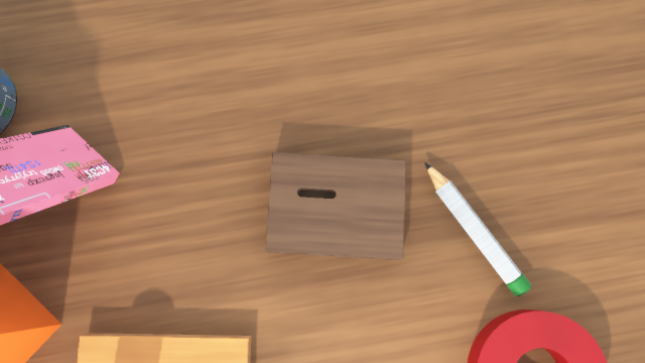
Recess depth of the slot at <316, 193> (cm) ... 0.8 centimetres
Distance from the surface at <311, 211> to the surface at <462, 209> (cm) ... 8.4 centimetres
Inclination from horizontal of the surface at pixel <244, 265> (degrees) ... 0°
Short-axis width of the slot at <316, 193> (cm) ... 0.5 centimetres
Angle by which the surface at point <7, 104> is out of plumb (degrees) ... 0°
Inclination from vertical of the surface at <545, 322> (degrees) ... 90°
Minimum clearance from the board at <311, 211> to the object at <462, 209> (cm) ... 1.2 centimetres
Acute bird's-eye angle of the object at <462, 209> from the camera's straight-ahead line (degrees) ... 39°
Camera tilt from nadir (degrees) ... 10°
